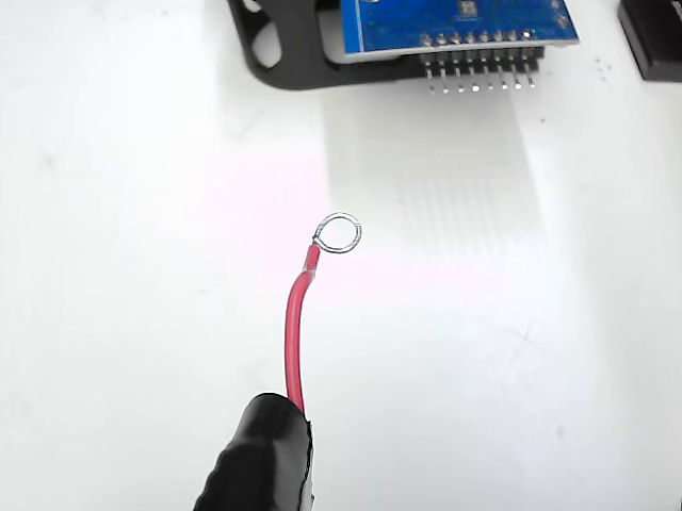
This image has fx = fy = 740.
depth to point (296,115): 13.5 in
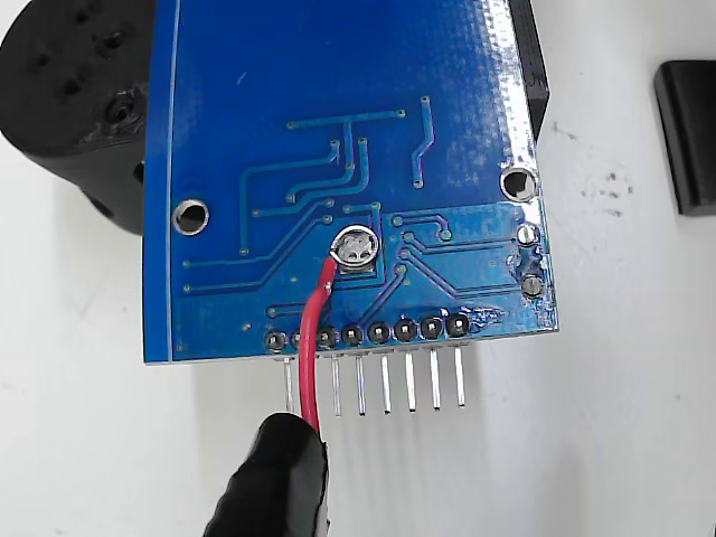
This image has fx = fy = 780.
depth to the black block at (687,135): 8.7 in
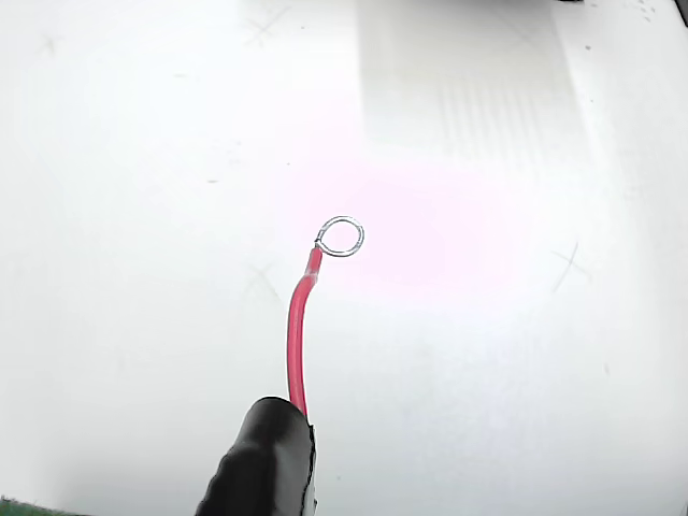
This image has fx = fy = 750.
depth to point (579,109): 11.3 in
